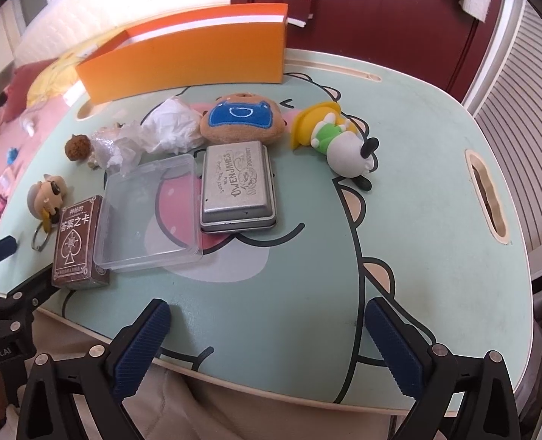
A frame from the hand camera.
How much deeper does the surface at (108, 116) sit in the image than the surface at (462, 236)?
Around 2.6 inches deeper.
How much deeper does the surface at (258, 76) sit in the image than the surface at (282, 153)?
Around 1.3 inches deeper.
Need to know how much deeper the surface at (181, 66) is than the surface at (413, 212).
Approximately 1.6 inches.
